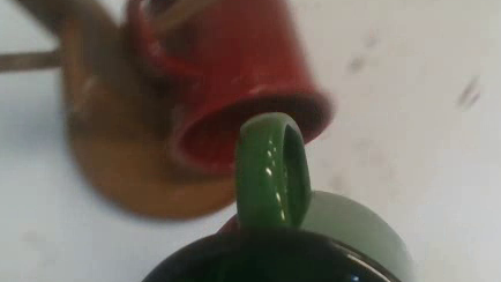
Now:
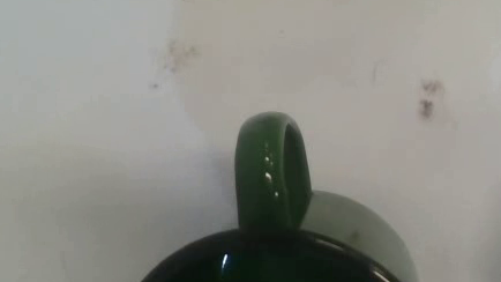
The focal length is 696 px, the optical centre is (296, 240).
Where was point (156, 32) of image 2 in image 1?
[28, 280]
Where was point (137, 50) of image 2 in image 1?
out of view
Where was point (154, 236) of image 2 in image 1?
out of view
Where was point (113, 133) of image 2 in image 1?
out of view
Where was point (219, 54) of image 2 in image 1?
out of view
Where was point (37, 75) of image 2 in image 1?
out of view
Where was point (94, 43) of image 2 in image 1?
out of view
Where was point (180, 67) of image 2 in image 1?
out of view
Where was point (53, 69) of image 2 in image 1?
out of view
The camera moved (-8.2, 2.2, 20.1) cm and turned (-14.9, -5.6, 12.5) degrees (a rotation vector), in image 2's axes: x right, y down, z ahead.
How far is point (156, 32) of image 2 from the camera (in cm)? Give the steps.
Same point in image 1: (28, 280)
Lens distortion: small
Without the rotation = (28, 280) rotated by (14.9, 5.6, -12.5) degrees = (96, 149)
Shift in y = 149 - 32 = 117 px
Pixels from centre = 149 - 240 = -91 px
Depth = (focal length × move down - pixels from centre × move ahead) / shift = (696 × 2.2 - (-91) × 20.1) / 117 = (1531.2 - (-1829.1)) / 117 = 3360.3 / 117 = 28.7 cm
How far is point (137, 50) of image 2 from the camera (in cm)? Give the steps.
Same point in image 1: out of view, so can't triangulate
Depth by eye ≈ 29.9 cm
